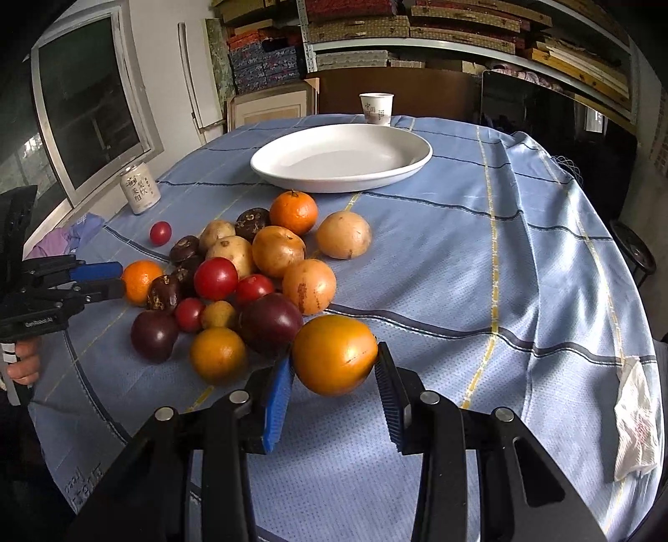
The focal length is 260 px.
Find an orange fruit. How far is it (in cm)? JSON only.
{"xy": [335, 350], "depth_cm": 10.3}
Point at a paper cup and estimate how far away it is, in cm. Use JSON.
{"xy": [376, 104], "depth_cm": 43.5}
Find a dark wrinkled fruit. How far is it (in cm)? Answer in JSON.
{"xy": [165, 288], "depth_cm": 17.5}
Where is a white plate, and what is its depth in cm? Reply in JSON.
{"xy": [330, 159], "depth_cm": 36.8}
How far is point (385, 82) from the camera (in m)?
0.992
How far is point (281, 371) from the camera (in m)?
0.091
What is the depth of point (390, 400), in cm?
8.3
